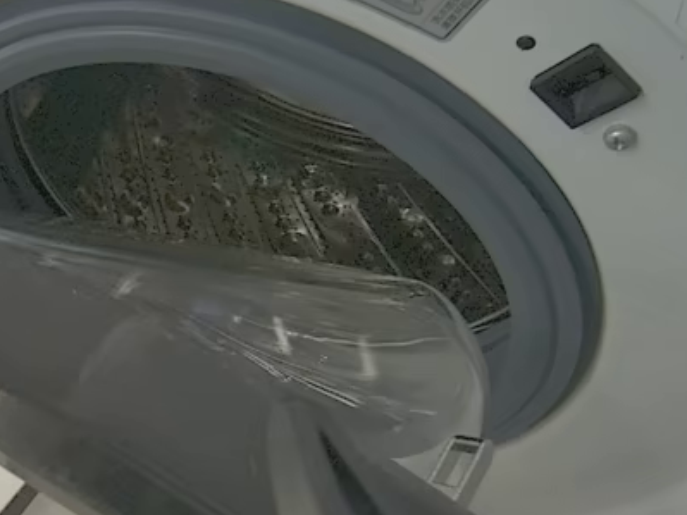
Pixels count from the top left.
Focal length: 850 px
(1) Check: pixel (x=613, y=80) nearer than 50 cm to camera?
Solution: Yes.
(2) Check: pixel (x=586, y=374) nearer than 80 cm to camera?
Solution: Yes.
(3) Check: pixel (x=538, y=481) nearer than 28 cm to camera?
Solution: No.
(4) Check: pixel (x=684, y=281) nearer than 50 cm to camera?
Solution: Yes.
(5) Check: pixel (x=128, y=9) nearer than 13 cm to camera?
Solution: No.
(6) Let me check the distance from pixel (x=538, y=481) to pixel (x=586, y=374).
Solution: 10.7 cm.
